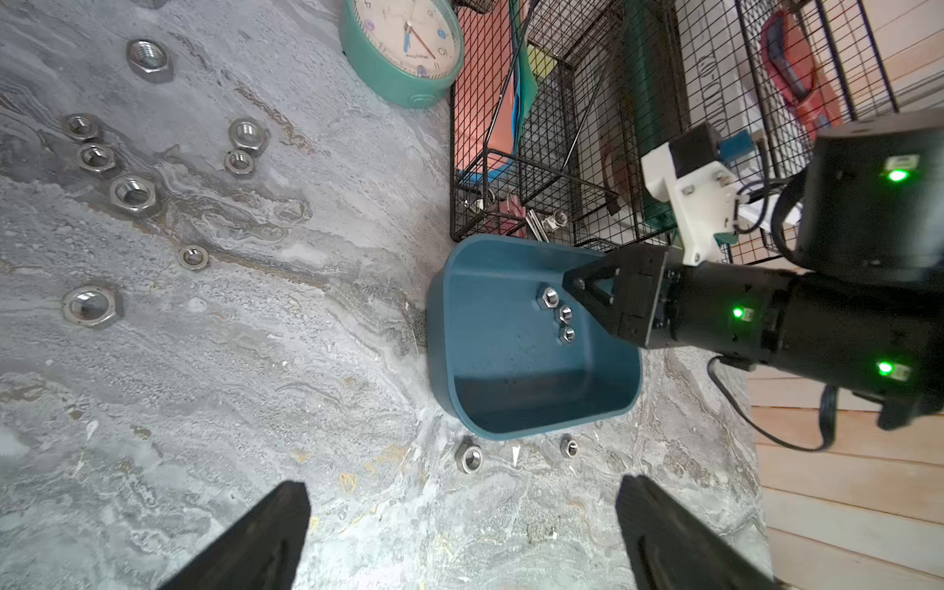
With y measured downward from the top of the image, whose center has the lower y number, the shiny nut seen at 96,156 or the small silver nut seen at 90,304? the shiny nut
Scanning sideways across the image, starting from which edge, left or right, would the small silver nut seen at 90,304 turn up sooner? left
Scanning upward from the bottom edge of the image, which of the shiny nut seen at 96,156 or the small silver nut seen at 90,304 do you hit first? the small silver nut
